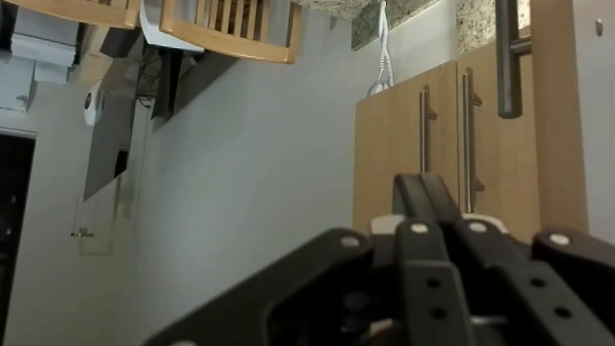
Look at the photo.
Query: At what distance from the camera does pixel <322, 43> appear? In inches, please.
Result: About 72.9 inches.
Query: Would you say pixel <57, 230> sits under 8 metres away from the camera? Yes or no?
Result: Yes.
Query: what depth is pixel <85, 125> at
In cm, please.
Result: About 455.9 centimetres.
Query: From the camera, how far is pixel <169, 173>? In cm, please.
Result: About 358.9 centimetres.
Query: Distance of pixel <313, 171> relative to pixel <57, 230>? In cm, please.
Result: About 337.7 centimetres.
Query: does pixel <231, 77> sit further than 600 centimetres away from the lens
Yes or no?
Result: No.
